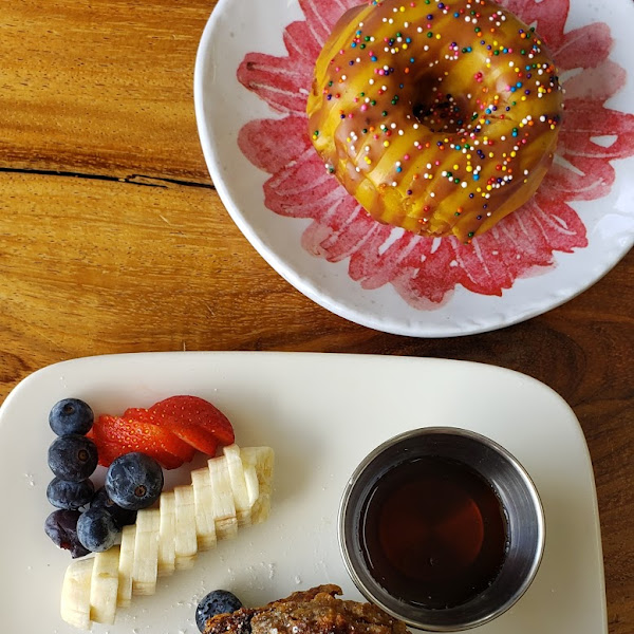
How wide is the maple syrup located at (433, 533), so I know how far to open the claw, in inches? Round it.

approximately 2 in

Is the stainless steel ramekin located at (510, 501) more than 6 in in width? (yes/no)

no

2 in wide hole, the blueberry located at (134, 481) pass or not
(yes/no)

yes

